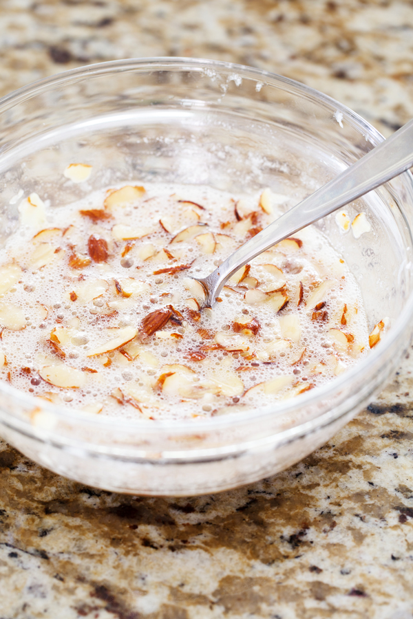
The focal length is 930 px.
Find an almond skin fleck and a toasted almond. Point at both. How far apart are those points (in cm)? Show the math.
Almond skin fleck: at (173, 269), depth ≈ 32.4 cm
Toasted almond: at (115, 341), depth ≈ 29.7 cm
Gap across the image ≈ 3.0 cm
Depth gap = 32.4 - 29.7 = 2.7 cm
Straight-line distance = √(gap across the image² + depth gap²) = √(3.0² + 2.7²) = 4.0 cm
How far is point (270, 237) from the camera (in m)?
0.298
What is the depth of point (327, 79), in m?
0.409
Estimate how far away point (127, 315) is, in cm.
30.8
